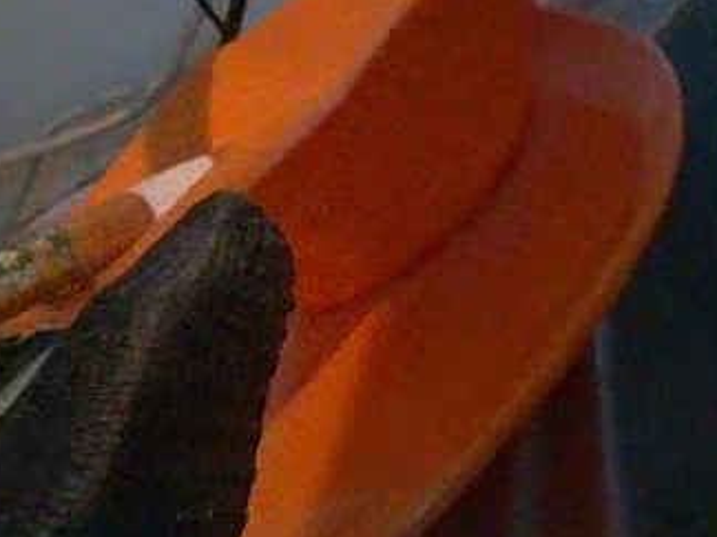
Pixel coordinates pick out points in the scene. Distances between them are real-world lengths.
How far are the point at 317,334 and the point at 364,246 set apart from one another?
2.0cm

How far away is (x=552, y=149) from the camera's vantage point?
0.575ft

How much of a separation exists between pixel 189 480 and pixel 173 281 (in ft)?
0.06

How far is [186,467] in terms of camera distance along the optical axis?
0.258 feet

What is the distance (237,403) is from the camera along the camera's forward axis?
0.09 metres

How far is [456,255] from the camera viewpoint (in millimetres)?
176

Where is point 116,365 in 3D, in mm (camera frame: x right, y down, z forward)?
(-19, 8, 76)

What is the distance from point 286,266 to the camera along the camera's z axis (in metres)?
0.10

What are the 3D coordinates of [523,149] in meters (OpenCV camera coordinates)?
(0.034, -0.025, 0.181)

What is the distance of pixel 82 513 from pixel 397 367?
94 mm

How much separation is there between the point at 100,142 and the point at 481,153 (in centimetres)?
37.3

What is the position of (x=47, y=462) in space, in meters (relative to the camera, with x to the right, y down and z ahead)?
(-0.022, 0.014, 0.069)

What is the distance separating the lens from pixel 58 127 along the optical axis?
0.51 m

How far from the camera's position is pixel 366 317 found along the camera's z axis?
17.9 centimetres

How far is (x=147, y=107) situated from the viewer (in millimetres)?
486

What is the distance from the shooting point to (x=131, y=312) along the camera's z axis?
8.1 cm

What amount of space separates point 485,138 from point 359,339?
0.152ft
